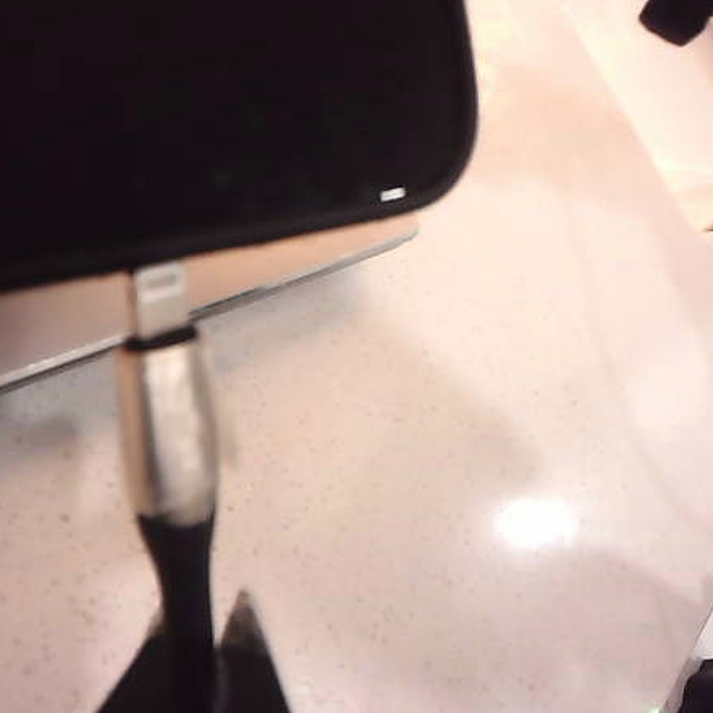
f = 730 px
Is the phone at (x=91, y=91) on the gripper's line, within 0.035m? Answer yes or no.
No
